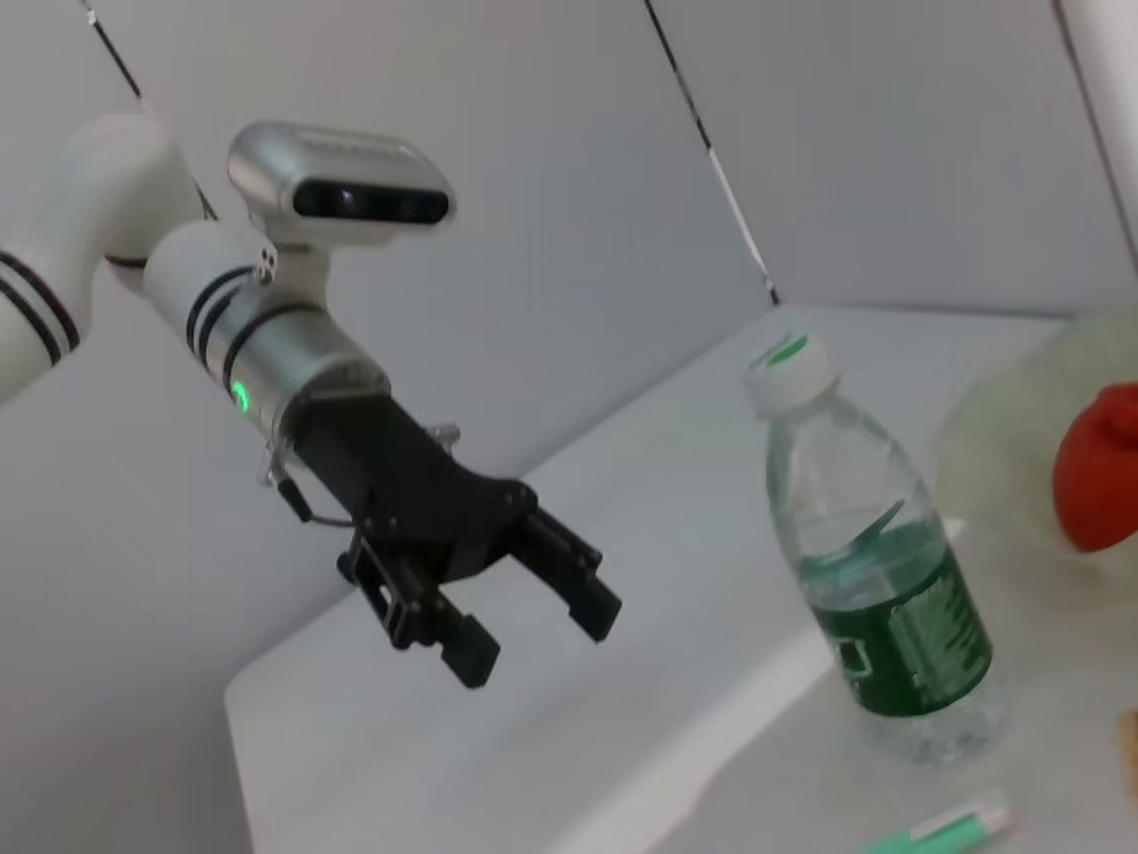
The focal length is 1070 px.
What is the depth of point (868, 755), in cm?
45.6
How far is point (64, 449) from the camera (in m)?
0.83
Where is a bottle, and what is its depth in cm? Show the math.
Pixel: (859, 529)
Edges: (771, 349), (969, 755)
Apparent span = √((969 − 771)² + (755 − 349)²) = 452 px
Actual span ≈ 18.4 cm
Depth = focal length × actual span ÷ apparent span = 1070 × 18.4 ÷ 452 = 43.6 cm
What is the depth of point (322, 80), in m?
0.84
